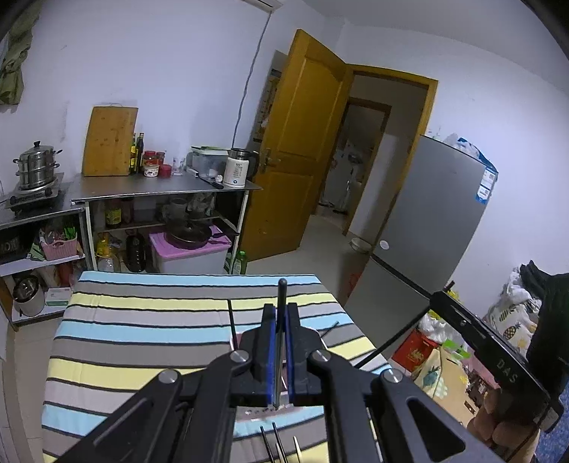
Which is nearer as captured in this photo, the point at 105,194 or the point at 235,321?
the point at 235,321

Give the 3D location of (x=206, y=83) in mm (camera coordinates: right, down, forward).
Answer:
(-532, -1055, 1322)

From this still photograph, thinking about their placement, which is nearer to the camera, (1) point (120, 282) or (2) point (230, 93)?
(1) point (120, 282)

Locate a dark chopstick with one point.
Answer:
(282,303)

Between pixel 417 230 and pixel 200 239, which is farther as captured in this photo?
pixel 200 239

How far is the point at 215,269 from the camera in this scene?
5.161ft

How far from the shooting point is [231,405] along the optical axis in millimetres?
60

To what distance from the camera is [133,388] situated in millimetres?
262

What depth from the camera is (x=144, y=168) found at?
1237 mm

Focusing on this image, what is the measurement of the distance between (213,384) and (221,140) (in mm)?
1815

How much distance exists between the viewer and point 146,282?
521 millimetres

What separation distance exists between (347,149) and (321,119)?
224.6 centimetres

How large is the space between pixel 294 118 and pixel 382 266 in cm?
120.3

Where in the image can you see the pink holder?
[262,411]

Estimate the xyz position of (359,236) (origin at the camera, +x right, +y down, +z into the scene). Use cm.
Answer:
(107.3, 5.7, 319.7)

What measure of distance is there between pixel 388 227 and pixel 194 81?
156.1 centimetres

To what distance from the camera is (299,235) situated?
2.403 meters

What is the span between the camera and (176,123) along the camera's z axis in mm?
1331

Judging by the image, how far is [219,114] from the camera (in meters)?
1.528
